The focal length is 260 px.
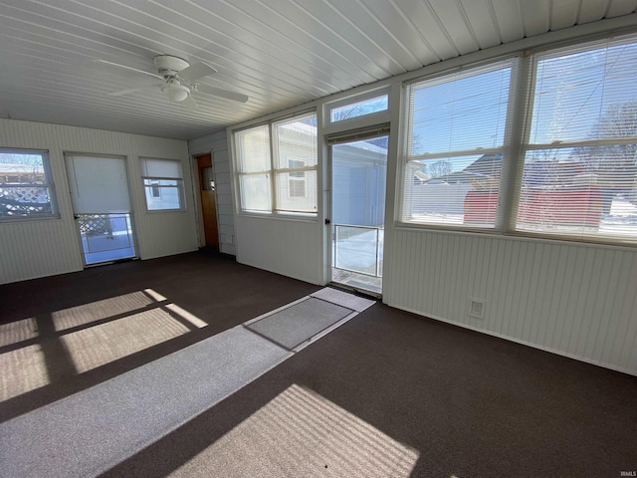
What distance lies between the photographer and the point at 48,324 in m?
2.79

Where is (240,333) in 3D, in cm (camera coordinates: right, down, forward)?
(-77, 93, 260)

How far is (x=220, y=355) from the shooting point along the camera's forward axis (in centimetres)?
226

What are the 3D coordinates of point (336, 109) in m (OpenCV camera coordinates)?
(0.24, -1.70, 3.43)

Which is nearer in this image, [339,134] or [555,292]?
[555,292]

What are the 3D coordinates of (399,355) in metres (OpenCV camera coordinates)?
(0.70, 1.00, 2.25)

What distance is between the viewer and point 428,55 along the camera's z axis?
2.35m

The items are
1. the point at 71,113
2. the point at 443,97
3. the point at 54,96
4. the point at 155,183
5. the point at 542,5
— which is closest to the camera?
the point at 542,5

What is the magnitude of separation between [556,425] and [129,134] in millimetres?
6956

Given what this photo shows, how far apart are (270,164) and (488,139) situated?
3.07m

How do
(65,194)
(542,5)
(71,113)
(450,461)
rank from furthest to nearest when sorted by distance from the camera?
(65,194) > (71,113) > (542,5) > (450,461)

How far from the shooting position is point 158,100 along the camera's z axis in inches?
130

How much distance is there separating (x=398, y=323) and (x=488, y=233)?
4.09ft

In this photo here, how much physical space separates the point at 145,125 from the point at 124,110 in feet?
3.24

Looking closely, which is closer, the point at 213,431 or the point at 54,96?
the point at 213,431

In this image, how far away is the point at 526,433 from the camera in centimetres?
152

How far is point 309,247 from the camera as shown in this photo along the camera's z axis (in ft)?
12.9

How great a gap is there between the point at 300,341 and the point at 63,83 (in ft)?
11.9

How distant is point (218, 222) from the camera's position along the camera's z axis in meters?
5.87

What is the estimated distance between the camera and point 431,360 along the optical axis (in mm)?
2174

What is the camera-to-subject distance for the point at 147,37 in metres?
2.01

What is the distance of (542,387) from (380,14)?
9.31 feet

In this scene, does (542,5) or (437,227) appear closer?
(542,5)
